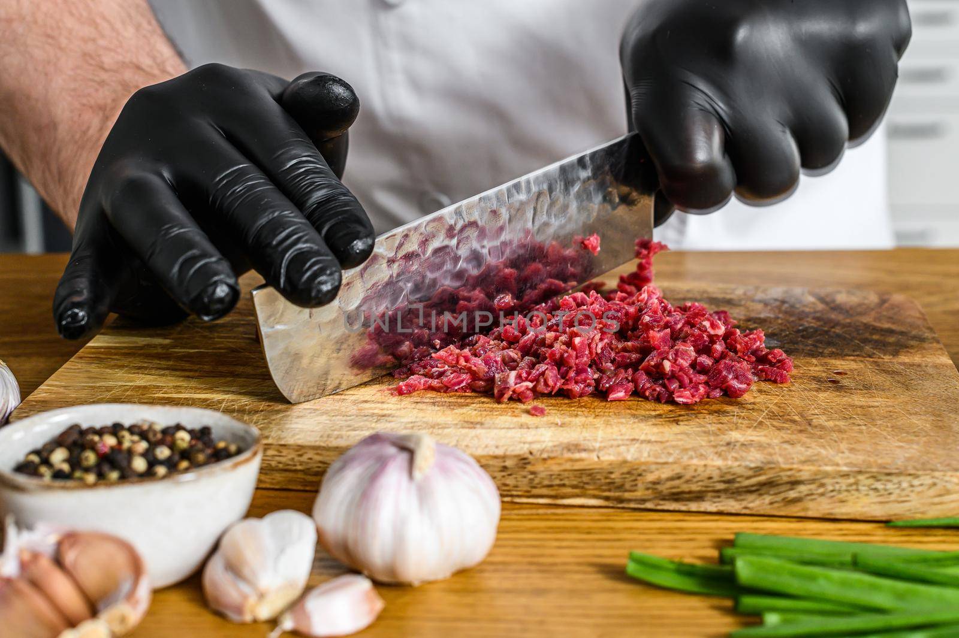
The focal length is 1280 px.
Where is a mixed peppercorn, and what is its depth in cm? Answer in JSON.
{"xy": [124, 452], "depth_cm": 36.5}
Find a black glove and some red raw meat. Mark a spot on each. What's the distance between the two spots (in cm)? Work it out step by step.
Black glove: pixel (215, 199), depth ≈ 44.4 cm
Red raw meat: pixel (604, 348), depth ≈ 48.6 cm
Gap in the image plane ≈ 14.9 cm
Depth gap = 48.6 - 44.4 = 4.2 cm
Distance = sqrt(gap in the image plane^2 + depth gap^2) = sqrt(14.9^2 + 4.2^2) = 15.5 cm
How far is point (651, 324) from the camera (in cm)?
49.2
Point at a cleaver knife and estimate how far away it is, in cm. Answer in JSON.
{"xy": [463, 271], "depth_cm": 50.7}
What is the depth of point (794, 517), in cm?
41.6
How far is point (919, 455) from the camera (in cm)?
42.1
